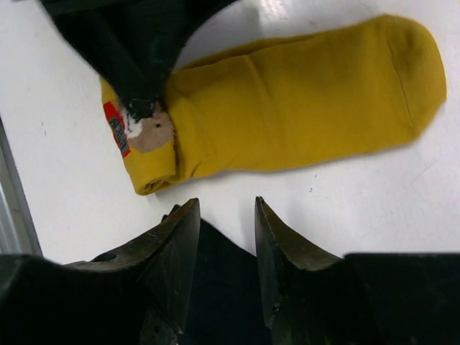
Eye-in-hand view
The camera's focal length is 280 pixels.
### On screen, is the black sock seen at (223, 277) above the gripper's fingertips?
No.

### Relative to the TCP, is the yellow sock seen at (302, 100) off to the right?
Yes.

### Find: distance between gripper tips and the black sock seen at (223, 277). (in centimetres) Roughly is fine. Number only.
7

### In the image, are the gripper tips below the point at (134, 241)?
No.

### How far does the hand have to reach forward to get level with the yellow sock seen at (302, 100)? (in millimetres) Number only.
69

